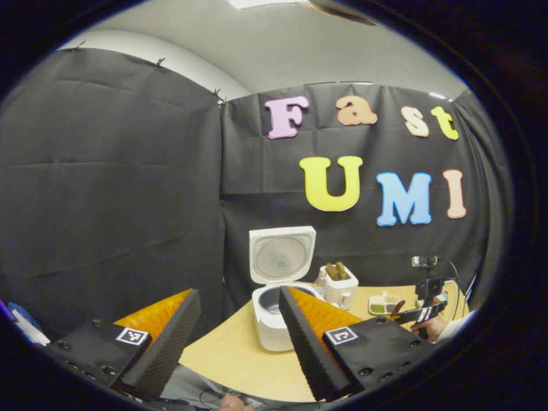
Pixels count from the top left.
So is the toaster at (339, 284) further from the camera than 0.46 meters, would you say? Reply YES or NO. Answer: YES
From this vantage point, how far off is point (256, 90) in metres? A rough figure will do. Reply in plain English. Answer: 3.04 meters or so.
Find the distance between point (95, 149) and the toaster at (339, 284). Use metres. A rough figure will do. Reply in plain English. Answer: My estimate is 1.22 meters.
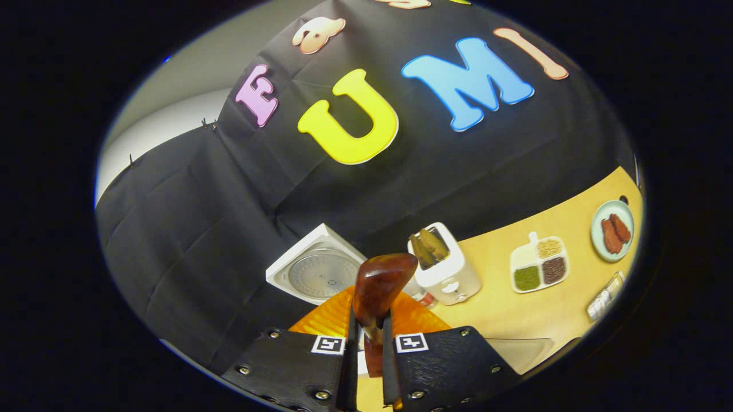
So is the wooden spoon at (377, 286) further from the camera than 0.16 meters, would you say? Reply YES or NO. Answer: NO
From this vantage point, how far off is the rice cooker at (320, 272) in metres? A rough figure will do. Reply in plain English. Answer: 0.40 meters or so.
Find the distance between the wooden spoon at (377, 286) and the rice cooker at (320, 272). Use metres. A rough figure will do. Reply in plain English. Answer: My estimate is 0.36 meters.
